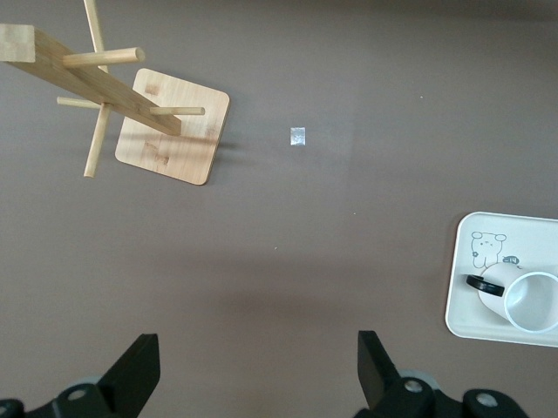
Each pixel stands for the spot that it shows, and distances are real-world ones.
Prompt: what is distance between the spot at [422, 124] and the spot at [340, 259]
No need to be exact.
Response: 266 mm

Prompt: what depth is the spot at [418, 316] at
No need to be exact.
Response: 586 mm

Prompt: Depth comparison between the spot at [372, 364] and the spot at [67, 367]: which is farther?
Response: the spot at [67, 367]

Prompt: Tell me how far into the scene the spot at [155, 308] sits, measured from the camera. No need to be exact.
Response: 592 mm

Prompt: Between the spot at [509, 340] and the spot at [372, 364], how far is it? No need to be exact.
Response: 610 mm

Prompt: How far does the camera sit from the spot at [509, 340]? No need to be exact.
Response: 582 mm

